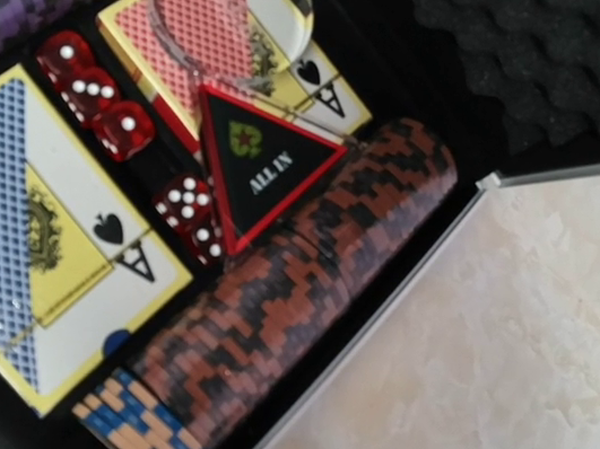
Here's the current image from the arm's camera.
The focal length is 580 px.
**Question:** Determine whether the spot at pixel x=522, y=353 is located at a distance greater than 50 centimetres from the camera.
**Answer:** No

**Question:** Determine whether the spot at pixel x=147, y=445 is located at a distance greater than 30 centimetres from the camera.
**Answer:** No

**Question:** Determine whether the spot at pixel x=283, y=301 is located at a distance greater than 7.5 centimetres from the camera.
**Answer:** Yes

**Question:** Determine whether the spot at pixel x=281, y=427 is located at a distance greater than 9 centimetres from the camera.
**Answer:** Yes

